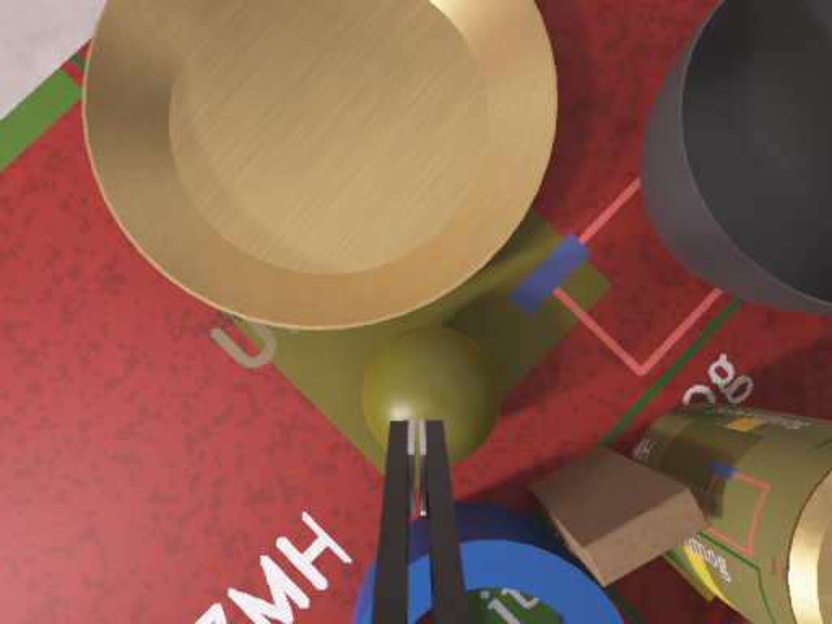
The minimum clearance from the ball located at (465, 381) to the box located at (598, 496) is 1.4 in.
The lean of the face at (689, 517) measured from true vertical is 90°.
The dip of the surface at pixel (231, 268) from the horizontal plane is 42°.
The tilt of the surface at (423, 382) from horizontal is 16°.
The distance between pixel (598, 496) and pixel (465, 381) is 2.6 in.
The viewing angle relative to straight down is 5°.
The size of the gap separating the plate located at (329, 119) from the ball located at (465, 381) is 0.3 in.
